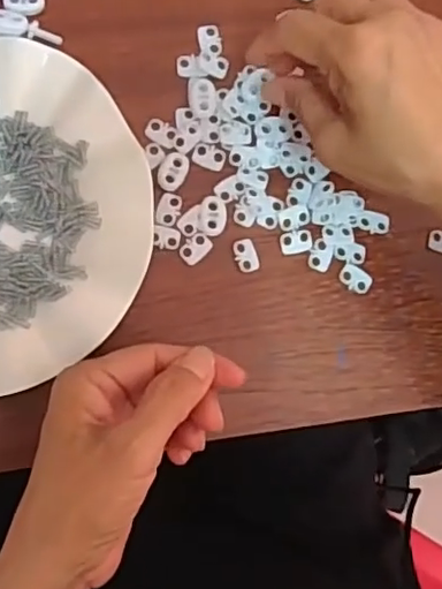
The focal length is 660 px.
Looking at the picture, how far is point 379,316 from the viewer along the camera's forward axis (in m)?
0.396

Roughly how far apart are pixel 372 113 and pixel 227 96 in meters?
0.108

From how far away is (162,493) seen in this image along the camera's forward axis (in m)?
0.411

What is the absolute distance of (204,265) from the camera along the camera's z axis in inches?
14.77

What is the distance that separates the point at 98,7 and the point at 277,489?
1.020ft

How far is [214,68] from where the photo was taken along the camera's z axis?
0.384 metres

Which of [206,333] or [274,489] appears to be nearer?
[206,333]

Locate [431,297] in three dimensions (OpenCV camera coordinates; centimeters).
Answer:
(12.3, 0.2, 40.3)

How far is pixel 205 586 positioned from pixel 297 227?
22.2 centimetres

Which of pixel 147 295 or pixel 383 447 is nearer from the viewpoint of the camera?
pixel 147 295

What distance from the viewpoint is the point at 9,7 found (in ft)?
1.180

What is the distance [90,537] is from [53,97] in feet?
0.735

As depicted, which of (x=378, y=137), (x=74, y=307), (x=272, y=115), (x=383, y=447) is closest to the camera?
(x=378, y=137)

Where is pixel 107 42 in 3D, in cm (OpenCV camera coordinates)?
(-6.6, -14.6, 37.5)

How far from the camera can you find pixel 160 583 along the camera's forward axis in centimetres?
39.9

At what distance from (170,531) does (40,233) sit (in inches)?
7.81

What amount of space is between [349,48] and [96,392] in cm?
19.1

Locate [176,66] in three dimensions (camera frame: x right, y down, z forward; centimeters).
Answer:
(-2.6, -13.3, 38.1)

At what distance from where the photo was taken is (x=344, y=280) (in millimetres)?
391

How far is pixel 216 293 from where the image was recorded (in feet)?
1.236

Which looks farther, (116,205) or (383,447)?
(383,447)

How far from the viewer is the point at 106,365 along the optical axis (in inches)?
11.97

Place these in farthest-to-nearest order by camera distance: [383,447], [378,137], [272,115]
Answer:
[383,447]
[272,115]
[378,137]
